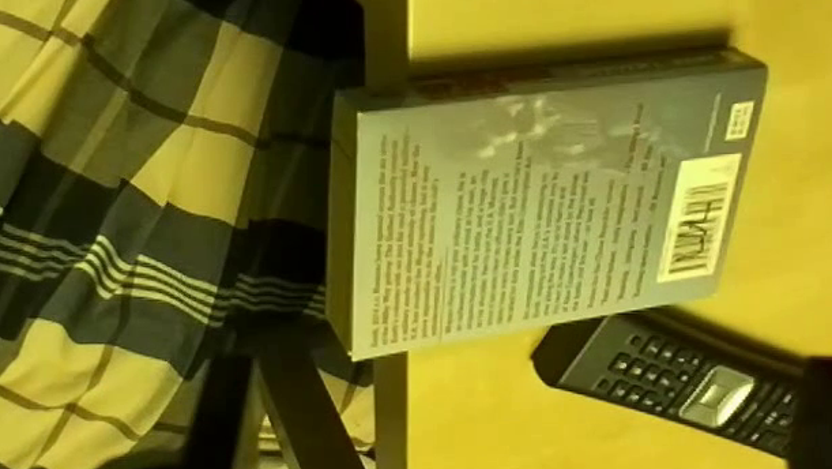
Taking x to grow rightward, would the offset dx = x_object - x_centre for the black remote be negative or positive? positive
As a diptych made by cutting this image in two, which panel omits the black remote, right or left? left
